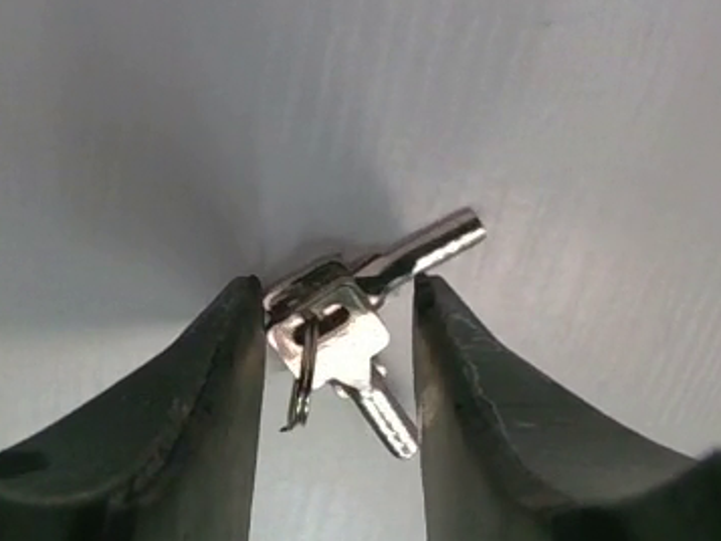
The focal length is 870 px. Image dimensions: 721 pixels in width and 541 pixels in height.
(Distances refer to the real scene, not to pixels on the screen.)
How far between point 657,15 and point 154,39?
8.3 centimetres

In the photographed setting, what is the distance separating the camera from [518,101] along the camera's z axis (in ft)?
0.48

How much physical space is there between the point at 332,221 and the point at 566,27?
0.05m

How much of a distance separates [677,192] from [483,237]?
0.127 ft

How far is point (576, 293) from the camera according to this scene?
170 mm

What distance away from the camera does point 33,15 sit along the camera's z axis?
12.2cm

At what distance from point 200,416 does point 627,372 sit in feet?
0.39

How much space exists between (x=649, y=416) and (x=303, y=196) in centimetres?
9.5

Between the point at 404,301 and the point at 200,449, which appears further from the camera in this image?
the point at 404,301

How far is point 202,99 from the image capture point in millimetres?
134

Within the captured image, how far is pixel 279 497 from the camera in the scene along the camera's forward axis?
0.18 meters

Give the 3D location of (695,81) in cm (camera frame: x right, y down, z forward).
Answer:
(6.0, -3.4, 15.3)

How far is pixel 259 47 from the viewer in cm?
13.2

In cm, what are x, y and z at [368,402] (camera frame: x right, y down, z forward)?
(0.1, 2.5, 17.0)

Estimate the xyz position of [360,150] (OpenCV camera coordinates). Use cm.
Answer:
(0.0, -2.0, 14.4)

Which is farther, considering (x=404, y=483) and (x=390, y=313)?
(x=404, y=483)

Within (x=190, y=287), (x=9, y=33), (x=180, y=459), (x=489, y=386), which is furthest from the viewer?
(x=190, y=287)

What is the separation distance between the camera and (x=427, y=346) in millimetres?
109

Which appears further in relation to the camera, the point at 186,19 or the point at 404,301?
the point at 404,301

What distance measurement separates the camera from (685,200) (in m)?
0.17

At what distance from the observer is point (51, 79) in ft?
0.42

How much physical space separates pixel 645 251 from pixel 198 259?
0.09 meters

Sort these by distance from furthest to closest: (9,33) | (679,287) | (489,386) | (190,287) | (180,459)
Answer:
(679,287)
(190,287)
(9,33)
(489,386)
(180,459)
